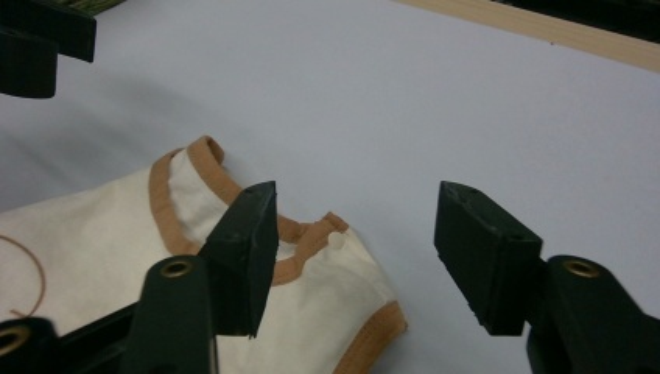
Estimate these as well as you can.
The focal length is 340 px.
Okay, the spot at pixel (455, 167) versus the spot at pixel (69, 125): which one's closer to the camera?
the spot at pixel (455, 167)
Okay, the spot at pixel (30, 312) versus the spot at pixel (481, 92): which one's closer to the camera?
the spot at pixel (30, 312)
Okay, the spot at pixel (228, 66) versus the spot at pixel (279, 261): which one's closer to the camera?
the spot at pixel (279, 261)
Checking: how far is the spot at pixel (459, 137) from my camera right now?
8.7 in
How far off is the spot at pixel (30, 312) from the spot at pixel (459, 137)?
10.1 in
